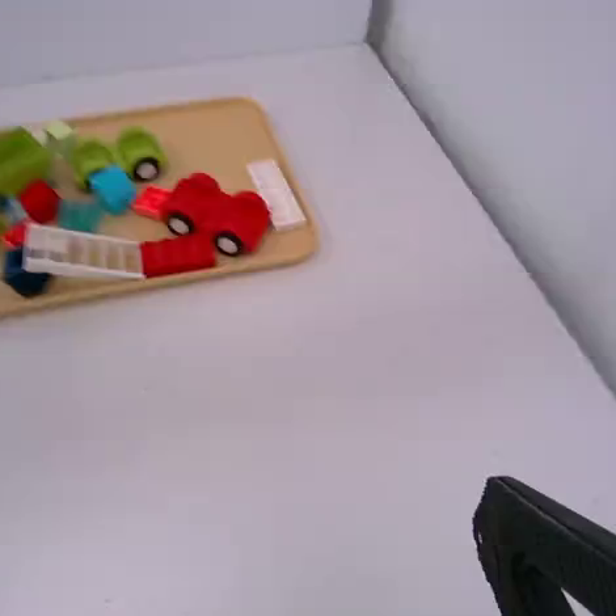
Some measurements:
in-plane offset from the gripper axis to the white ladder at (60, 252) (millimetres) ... left by 149 / down by 67
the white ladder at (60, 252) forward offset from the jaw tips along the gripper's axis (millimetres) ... 351
